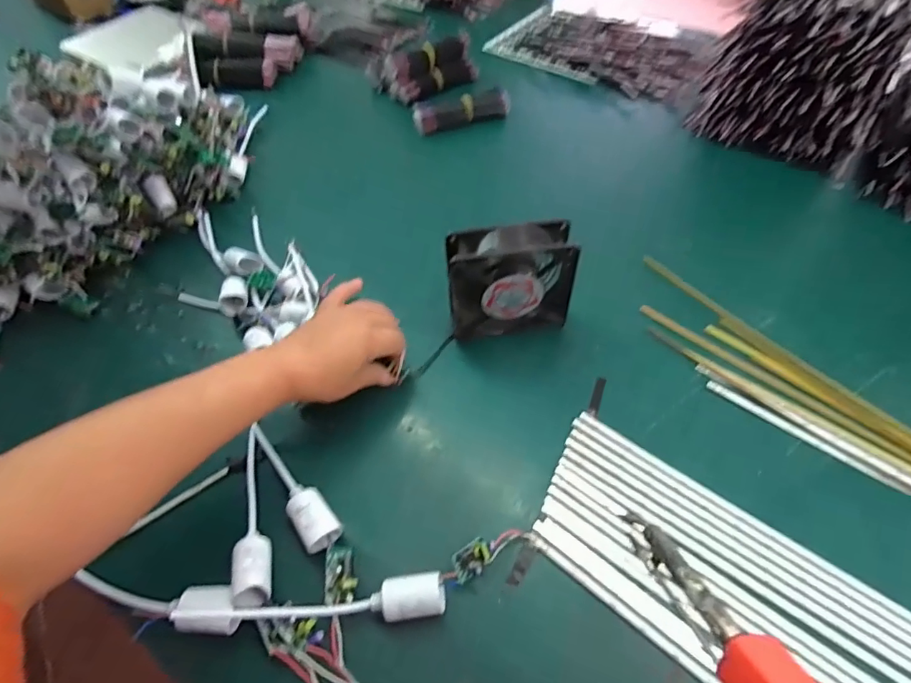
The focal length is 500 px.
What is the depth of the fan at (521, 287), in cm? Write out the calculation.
Opposite edges: (446, 275), (575, 275)
Physical size ~ 12.9 cm
Apparent size = 575 - 446 = 129 px
Distance from the camera = focal length * physical size / apparent size = 500 * 12.9 / 129 = 50.0 cm
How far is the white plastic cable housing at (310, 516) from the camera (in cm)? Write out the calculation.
Opposite edges: (298, 488), (328, 547)
Physical size ~ 5.5 cm
Apparent size = sqrt((328 - 298)**2 + (547 - 488)**2) = 66 px
Distance from the camera = focal length * physical size / apparent size = 500 * 5.5 / 66 = 41.7 cm
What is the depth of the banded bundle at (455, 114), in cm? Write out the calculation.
Opposite edges: (413, 122), (509, 100)
Physical size ~ 15.5 cm
Apparent size = sqrt((509 - 413)**2 + (122 - 100)**2) = 98 px
Distance from the camera = focal length * physical size / apparent size = 500 * 15.5 / 98 = 79.1 cm
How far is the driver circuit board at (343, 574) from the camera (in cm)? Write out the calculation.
Opposite edges: (341, 544), (340, 603)
Physical size ~ 4.5 cm
Apparent size = sqrt((341 - 340)**2 + (603 - 544)**2) = 59 px
Distance from the camera = focal length * physical size / apparent size = 500 * 4.5 / 59 = 38.1 cm
